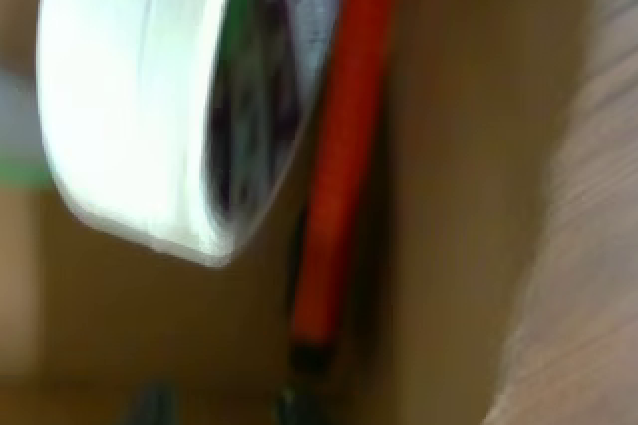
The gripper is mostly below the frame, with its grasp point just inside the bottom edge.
Question: Sideways and up-down adjustment to point the claw at the white tape roll at x=176, y=90? Give it in inches.
Answer: 0.3 to the left, 1.7 up

Question: Question for the scene: gripper goes 0.4 inches ahead in its facing direction — is the white tape roll at x=176, y=90 still beyond it? True or false?
Answer: True.

